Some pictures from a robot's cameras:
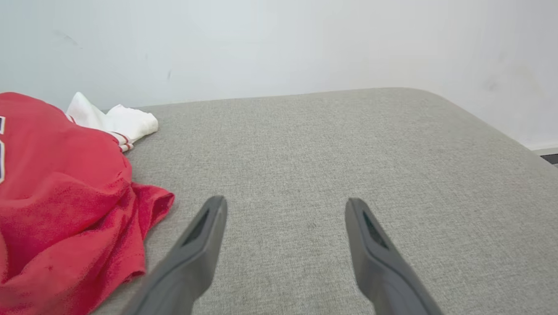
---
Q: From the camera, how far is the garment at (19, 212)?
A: About 15.4 cm.
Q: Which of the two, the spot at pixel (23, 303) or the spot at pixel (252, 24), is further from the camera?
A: It would be the spot at pixel (252, 24).
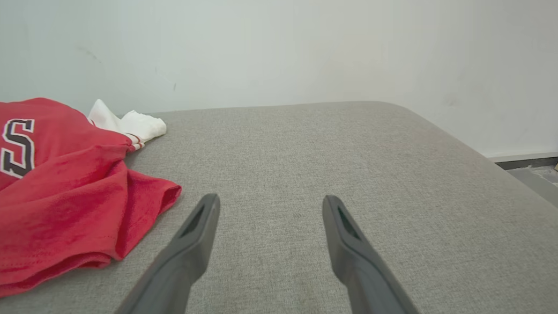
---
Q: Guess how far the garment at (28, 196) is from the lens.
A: Looks like 17.2 cm.
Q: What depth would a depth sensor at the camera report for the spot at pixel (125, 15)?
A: About 49.8 cm from the camera.
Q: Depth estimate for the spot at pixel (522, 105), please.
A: It's about 79.8 cm away.
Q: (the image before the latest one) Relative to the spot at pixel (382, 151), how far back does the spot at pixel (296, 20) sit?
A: 27.4 cm more distance.
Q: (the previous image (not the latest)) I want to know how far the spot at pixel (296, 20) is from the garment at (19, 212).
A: I'd say 52.9 cm.
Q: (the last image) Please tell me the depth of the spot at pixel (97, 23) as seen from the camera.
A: It's 49.5 cm away.
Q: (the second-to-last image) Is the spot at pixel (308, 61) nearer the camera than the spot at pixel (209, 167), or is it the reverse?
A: The spot at pixel (209, 167) is nearer the lens.
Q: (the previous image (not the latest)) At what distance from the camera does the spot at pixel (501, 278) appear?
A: 18.1 cm, roughly.
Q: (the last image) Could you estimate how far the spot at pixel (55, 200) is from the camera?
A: Looks like 16.1 cm.
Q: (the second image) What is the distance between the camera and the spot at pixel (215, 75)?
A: It's 58.8 cm away.
